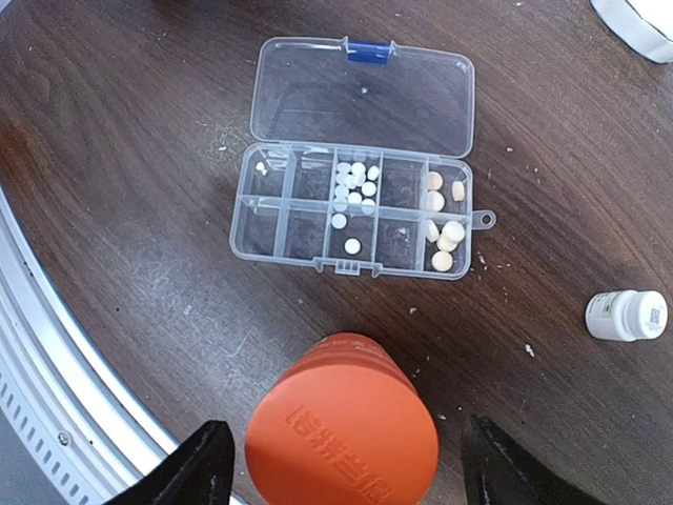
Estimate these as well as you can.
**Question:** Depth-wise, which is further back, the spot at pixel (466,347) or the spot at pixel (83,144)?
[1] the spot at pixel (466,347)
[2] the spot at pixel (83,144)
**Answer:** [2]

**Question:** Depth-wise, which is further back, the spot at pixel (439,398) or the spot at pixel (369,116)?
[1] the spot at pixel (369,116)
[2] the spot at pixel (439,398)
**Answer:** [1]

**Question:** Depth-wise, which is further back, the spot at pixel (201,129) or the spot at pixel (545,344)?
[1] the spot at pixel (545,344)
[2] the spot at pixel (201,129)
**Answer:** [2]

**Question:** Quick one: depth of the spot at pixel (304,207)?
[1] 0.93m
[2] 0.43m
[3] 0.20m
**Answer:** [3]

